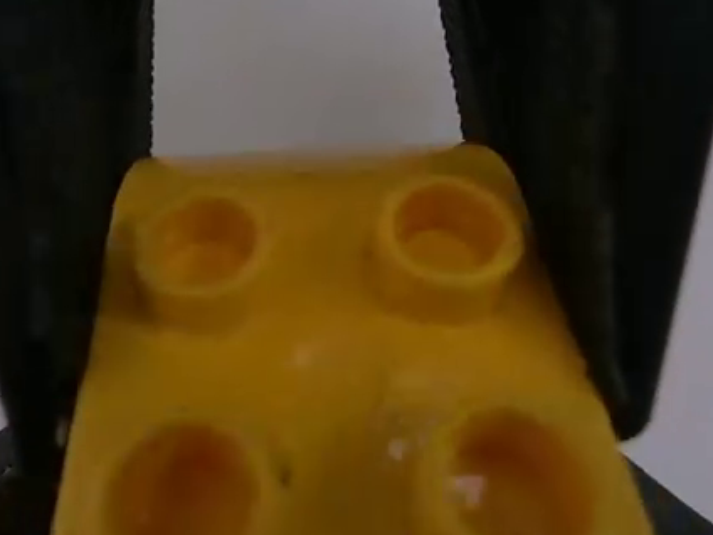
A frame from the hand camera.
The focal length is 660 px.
Looking through the wrist camera, the vertical separation between the gripper's forward line and the yellow studded brick @ (318, 359) is 4.0cm up.
In the left-right direction, the yellow studded brick @ (318, 359) is displaced from the claw by 0.2cm right.
